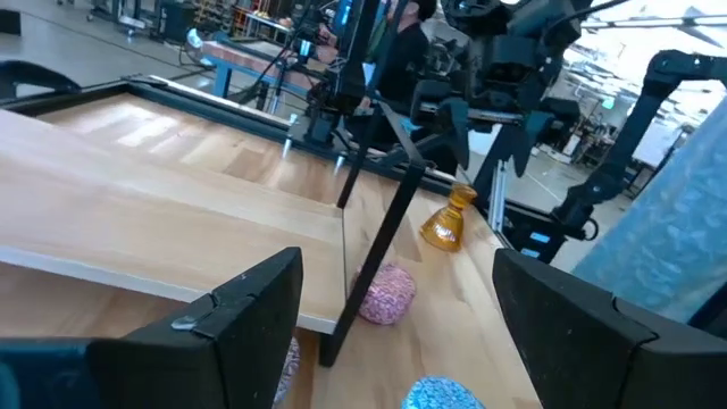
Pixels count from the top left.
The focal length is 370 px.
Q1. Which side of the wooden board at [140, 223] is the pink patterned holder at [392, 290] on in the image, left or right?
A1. right

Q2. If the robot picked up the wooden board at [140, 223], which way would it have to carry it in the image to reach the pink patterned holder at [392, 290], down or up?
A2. down

